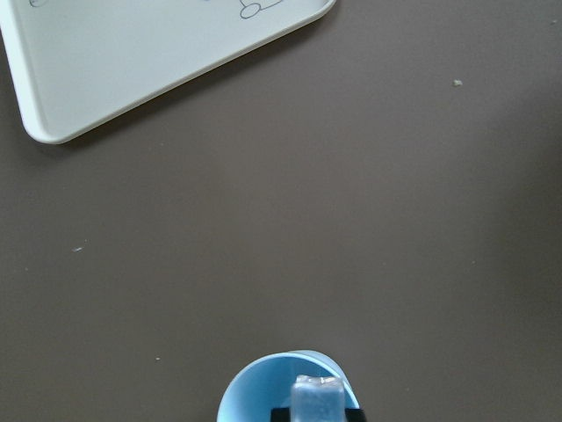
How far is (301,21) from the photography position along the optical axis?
0.333 m

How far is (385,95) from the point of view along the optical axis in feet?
1.041

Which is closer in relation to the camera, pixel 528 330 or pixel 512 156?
pixel 528 330

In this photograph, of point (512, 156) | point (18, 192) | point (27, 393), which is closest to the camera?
point (512, 156)

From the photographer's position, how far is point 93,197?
0.351 m

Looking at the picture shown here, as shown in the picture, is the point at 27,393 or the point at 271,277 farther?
the point at 27,393

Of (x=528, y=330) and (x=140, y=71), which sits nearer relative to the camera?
(x=528, y=330)

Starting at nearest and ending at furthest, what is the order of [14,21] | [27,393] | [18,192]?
[27,393] → [18,192] → [14,21]

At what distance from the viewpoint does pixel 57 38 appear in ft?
1.282

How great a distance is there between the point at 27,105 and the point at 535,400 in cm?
46.9

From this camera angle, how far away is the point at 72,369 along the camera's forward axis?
325 mm

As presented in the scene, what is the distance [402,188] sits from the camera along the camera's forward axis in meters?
0.301

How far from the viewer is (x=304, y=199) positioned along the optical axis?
314 mm

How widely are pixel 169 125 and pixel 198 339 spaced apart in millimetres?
180

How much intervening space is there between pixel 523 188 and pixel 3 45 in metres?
0.488

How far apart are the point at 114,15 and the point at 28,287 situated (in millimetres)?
260

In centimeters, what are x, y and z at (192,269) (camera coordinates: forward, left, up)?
(32.1, 7.1, -4.7)

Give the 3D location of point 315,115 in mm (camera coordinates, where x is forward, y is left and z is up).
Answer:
(325, -27, 75)

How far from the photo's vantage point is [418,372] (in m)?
0.275

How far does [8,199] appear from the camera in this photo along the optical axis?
0.369 meters

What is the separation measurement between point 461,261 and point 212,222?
187mm

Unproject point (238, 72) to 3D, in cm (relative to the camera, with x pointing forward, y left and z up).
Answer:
(34.6, 3.7, 11.7)

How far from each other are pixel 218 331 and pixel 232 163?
0.435 ft
